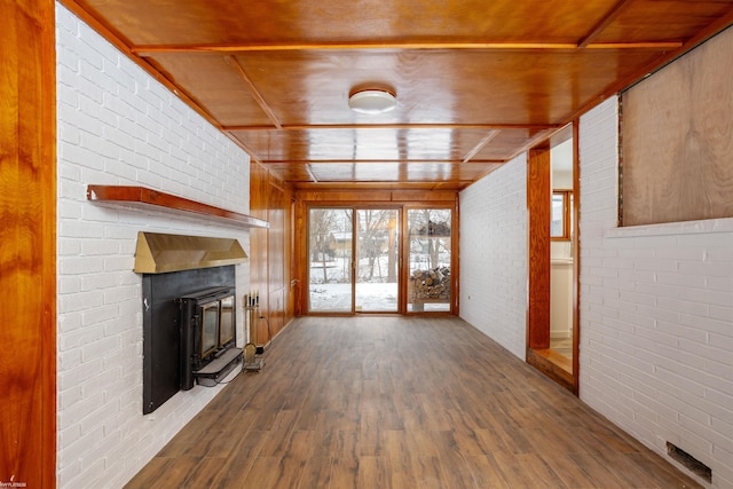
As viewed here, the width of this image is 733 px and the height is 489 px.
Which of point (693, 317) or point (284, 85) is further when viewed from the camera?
point (284, 85)

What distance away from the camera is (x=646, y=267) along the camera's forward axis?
7.25ft

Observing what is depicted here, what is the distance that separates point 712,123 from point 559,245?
356cm

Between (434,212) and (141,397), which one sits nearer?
(141,397)

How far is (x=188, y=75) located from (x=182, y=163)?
0.59 m

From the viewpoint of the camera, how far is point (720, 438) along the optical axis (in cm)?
174

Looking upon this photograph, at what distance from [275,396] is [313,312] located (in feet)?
11.4

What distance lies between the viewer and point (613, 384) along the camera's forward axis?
2482 mm

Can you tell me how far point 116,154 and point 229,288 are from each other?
139 cm

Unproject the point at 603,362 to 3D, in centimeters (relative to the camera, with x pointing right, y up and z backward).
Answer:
(172, -86, -259)

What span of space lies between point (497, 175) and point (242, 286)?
3514mm

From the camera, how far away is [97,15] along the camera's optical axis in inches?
64.9

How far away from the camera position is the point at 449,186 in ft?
20.1

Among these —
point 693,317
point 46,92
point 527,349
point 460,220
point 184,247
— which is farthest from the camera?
point 460,220

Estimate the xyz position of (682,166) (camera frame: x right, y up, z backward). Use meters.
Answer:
(1.79, 0.44, -2.02)

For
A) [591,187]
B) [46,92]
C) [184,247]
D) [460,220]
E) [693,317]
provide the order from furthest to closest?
[460,220] → [591,187] → [184,247] → [693,317] → [46,92]

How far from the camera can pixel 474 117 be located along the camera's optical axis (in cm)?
296

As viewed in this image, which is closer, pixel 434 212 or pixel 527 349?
pixel 527 349

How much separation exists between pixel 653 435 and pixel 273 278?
4.04m

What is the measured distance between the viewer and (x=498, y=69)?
2.17 metres

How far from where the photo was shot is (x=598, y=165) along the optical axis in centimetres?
268

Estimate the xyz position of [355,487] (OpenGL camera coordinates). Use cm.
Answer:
(-6, -128, -187)

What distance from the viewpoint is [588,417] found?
102 inches
